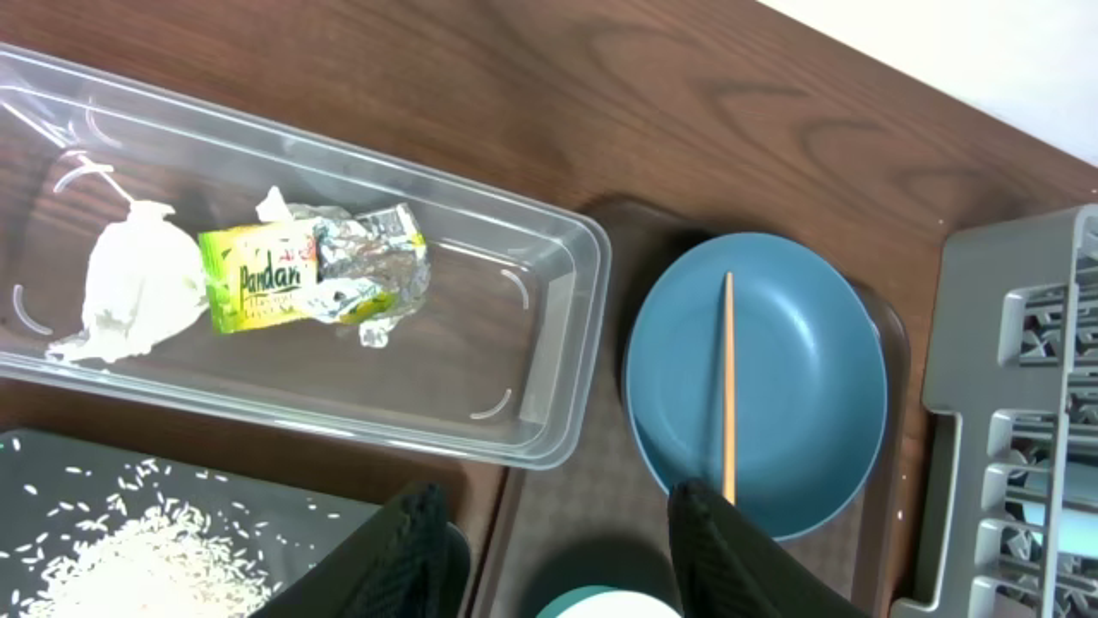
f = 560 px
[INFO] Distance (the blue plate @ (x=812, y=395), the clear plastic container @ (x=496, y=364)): 0.239m
